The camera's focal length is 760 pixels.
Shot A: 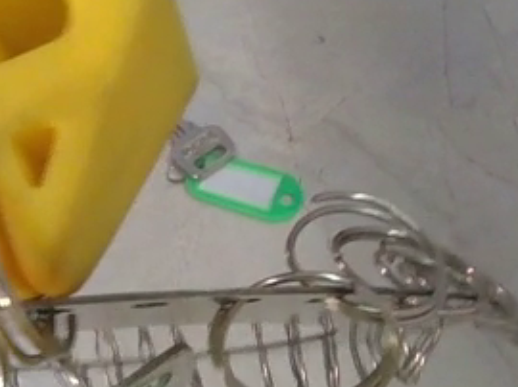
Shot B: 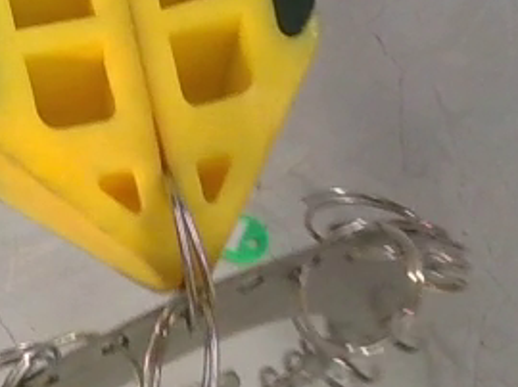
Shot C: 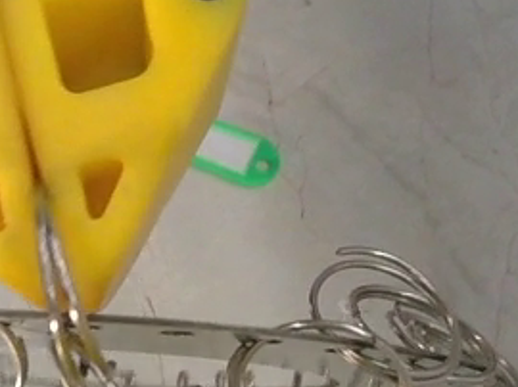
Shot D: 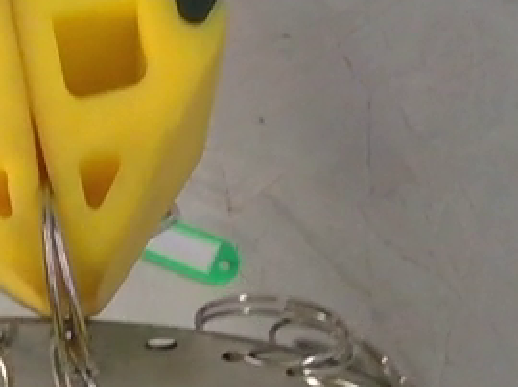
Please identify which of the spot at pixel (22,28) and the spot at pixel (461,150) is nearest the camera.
Comparing the spot at pixel (22,28) and the spot at pixel (461,150), the smaller distance from the camera belongs to the spot at pixel (22,28).
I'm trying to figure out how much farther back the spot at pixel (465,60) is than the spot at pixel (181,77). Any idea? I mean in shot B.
The range offset of the spot at pixel (465,60) beyond the spot at pixel (181,77) is 11.5 in.
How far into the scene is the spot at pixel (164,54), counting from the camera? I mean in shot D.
The spot at pixel (164,54) has a depth from the camera of 3.5 in.
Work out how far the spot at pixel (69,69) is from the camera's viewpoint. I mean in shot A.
The spot at pixel (69,69) lies at roughly 2.8 in from the camera.
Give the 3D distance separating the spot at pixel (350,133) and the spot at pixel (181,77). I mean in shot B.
distance from the spot at pixel (350,133) to the spot at pixel (181,77) is roughly 10.3 in
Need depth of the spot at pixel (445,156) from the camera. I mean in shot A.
The image puts the spot at pixel (445,156) at a depth of 12.4 in.
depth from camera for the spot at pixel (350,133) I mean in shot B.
In camera coordinates, the spot at pixel (350,133) has a depth of 14.1 in.
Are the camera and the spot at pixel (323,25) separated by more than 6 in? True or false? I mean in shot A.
True
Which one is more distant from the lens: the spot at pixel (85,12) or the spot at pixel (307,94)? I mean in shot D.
Of the pair the spot at pixel (85,12) and the spot at pixel (307,94), the one farther out is the spot at pixel (307,94).
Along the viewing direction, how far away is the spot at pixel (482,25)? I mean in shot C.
The estimated depth of the spot at pixel (482,25) from the camera is 13.3 in.
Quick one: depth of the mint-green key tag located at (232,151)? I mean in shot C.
The z-distance from the camera to the mint-green key tag located at (232,151) is 11.8 in.
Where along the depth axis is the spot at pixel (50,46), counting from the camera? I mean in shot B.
Along the camera's viewing axis, the spot at pixel (50,46) is 3.7 in out.
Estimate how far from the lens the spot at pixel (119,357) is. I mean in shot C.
Relative to the camera, the spot at pixel (119,357) sits at a depth of 10.2 in.
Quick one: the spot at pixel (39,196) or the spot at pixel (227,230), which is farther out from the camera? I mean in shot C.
Depth comparison of the spot at pixel (227,230) and the spot at pixel (39,196): the farther is the spot at pixel (227,230).
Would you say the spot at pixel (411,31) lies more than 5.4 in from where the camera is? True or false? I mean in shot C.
True
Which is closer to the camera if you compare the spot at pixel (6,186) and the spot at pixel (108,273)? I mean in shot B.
Of the spot at pixel (6,186) and the spot at pixel (108,273), the lower depth value goes to the spot at pixel (6,186).
